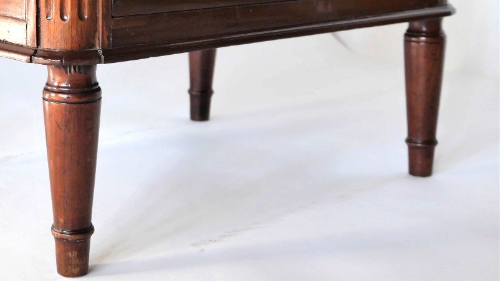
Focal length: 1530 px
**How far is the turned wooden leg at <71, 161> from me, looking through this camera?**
approximately 1147 millimeters

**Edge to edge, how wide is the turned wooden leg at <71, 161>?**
approximately 35 millimeters

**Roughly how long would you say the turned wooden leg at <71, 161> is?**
approximately 157 millimeters

